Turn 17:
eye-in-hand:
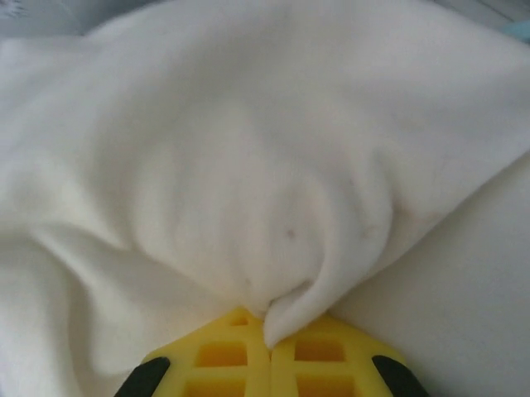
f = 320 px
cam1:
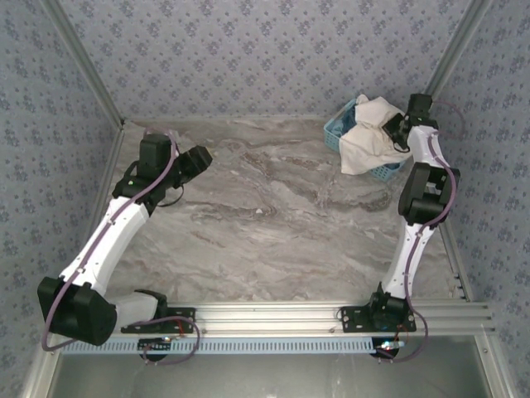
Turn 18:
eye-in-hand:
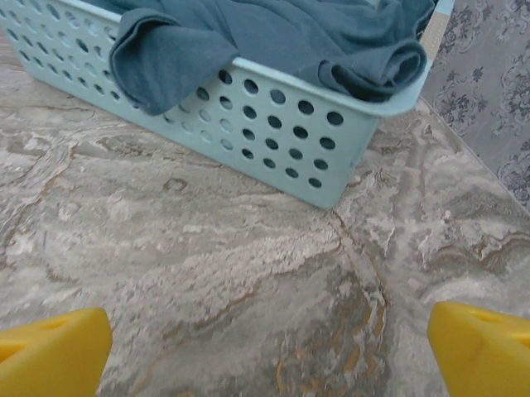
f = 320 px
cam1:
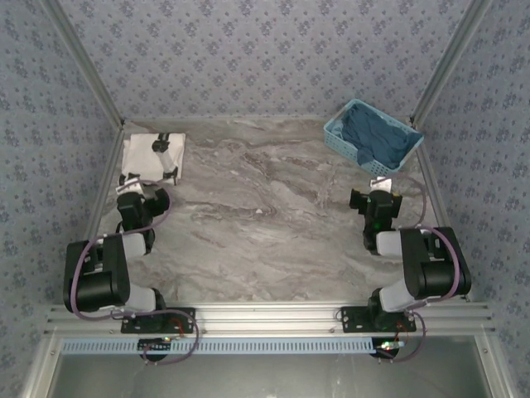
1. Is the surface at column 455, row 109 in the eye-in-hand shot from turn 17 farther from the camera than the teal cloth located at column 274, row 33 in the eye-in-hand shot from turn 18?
no
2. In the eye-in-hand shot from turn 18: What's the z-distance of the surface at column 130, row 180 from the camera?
205 mm
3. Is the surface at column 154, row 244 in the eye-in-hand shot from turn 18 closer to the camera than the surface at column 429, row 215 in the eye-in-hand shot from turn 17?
no
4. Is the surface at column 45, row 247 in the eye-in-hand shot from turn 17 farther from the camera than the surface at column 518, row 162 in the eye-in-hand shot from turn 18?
no
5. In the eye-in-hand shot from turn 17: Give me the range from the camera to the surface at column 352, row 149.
82 mm
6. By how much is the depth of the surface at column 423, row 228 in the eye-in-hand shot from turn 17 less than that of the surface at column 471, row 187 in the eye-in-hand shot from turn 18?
158 mm
